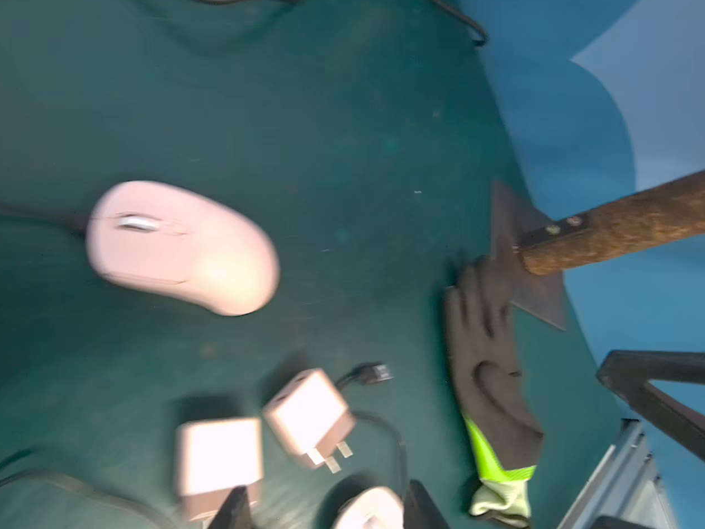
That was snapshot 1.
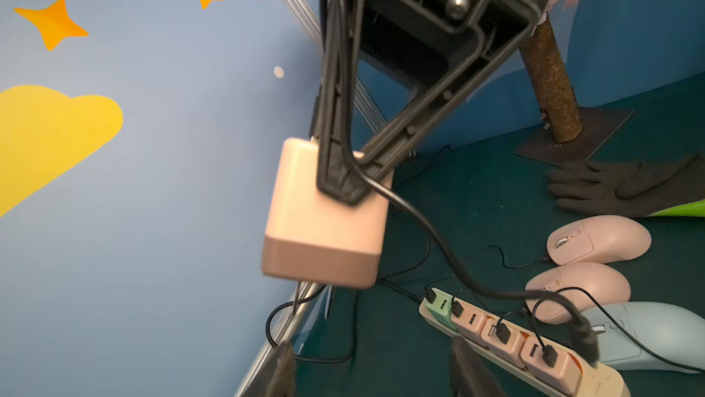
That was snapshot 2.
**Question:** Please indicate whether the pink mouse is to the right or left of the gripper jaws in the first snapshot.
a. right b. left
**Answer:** b

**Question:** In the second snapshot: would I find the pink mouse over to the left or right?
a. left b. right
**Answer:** b

